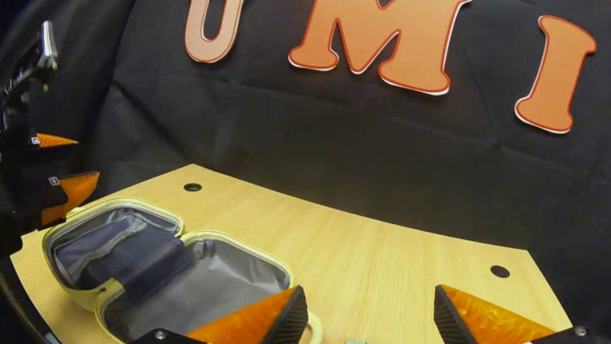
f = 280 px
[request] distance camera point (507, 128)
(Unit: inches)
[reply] Around 17.2 inches
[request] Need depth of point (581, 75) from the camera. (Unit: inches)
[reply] Around 11.9 inches
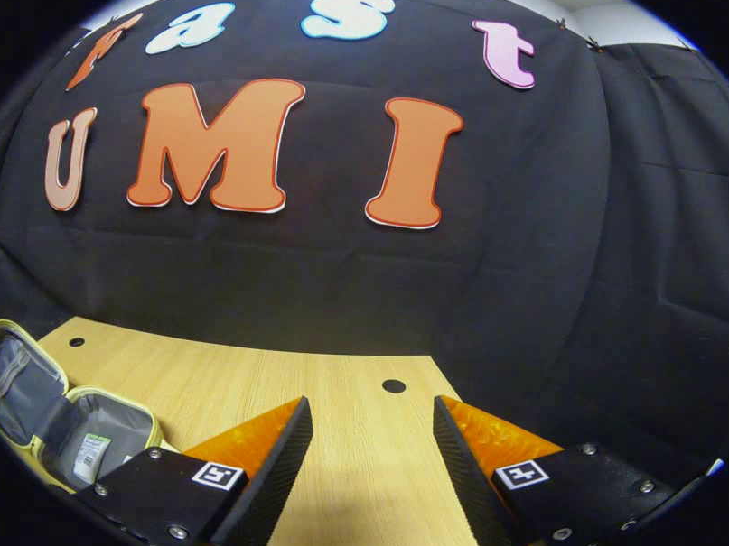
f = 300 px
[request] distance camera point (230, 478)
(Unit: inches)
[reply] Around 2.3 inches
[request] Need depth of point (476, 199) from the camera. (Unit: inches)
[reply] Around 21.8 inches
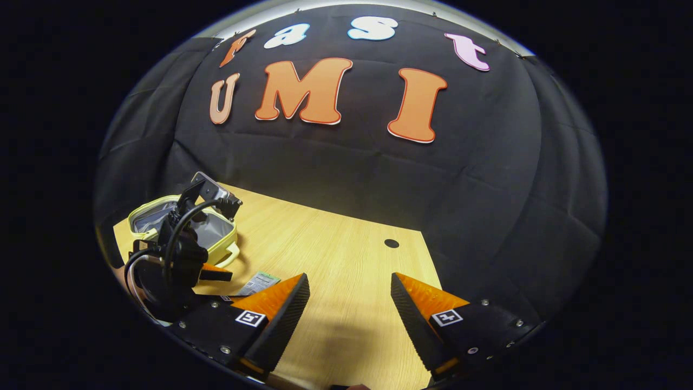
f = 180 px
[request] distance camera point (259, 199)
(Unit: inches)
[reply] Around 27.5 inches
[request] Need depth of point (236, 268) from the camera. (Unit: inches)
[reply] Around 12.7 inches
